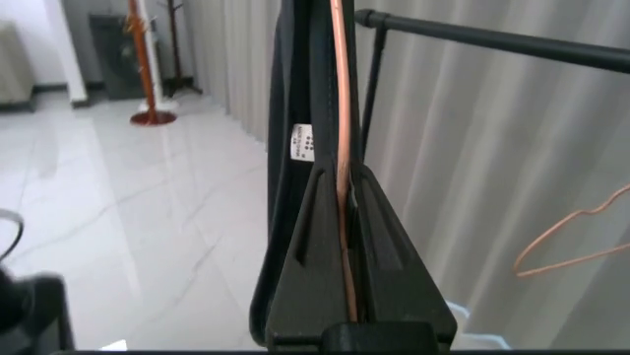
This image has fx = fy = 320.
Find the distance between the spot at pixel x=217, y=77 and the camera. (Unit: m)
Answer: Looks like 3.15 m.
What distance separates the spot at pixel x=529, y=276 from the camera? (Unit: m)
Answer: Close to 1.07 m.
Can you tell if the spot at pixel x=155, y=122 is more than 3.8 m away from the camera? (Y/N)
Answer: N
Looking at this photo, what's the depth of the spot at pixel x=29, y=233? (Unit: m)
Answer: Looks like 1.55 m.
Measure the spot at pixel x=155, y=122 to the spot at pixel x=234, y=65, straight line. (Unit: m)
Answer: About 0.88 m apart.
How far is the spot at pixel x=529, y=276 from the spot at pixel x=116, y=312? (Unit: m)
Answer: About 1.52 m apart.
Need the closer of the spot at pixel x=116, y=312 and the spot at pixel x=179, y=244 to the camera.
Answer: Going with the spot at pixel x=116, y=312.
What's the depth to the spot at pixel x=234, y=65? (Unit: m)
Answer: That's 2.69 m.
